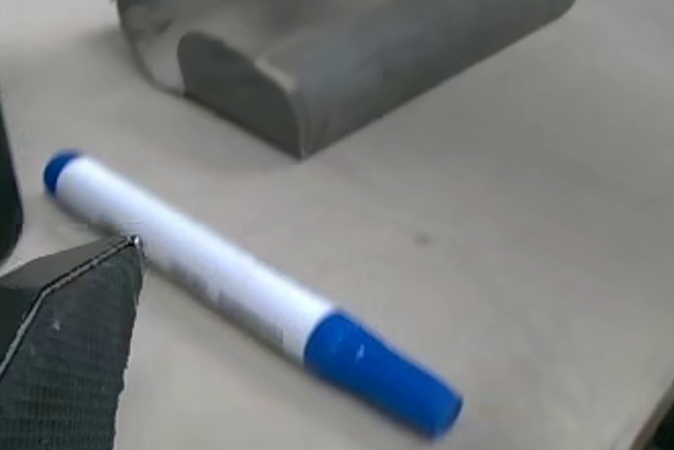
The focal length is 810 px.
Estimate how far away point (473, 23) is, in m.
0.26
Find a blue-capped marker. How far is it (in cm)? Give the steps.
Location: (241, 288)
Edge pixels: (233, 321), (266, 267)
Span in the image = √((266 − 233)² + (321 − 267)²) = 63 px
True span ≈ 1.3 cm
Distance from the camera = focal length × true span ÷ span in the image = 810 × 1.3 ÷ 63 = 16.7 cm
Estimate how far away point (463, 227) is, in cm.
20.1
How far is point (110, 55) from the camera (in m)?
0.28
